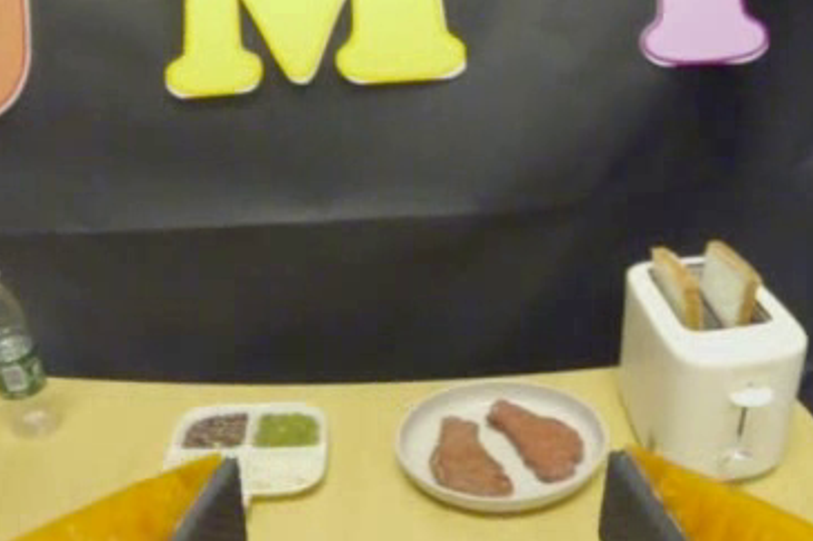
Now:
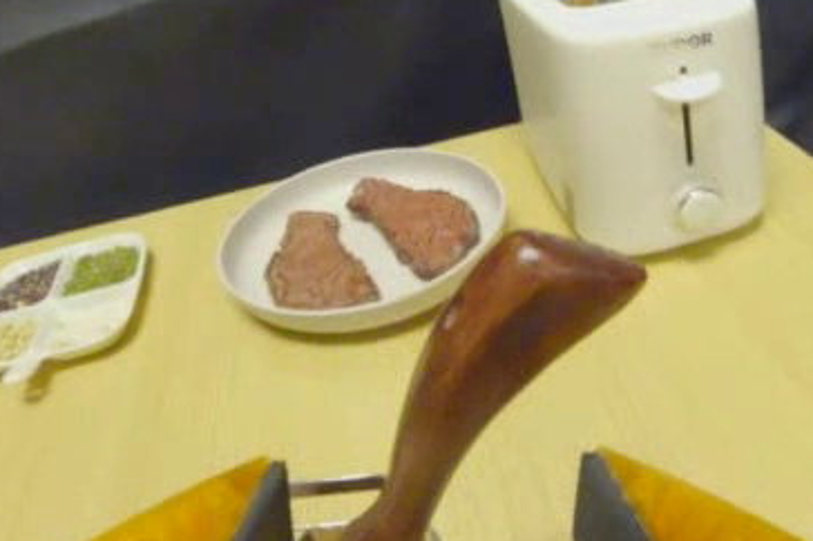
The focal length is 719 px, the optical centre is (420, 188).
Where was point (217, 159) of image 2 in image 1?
[368, 347]
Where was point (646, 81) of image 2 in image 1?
[724, 390]
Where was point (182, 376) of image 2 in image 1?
[364, 526]
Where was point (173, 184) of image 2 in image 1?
[330, 360]
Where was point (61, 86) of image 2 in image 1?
[252, 263]
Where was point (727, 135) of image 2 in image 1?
[763, 423]
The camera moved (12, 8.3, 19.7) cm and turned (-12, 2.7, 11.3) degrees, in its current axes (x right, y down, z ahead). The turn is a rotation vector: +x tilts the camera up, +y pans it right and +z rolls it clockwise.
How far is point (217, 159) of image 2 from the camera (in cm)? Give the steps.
Match in image 1: (368, 347)
Lens distortion: too large to triangulate
Depth by eye ≈ 69.8 cm
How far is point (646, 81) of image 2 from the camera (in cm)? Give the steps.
Match in image 1: (724, 390)
Lens distortion: too large to triangulate
Depth by eye ≈ 34.8 cm
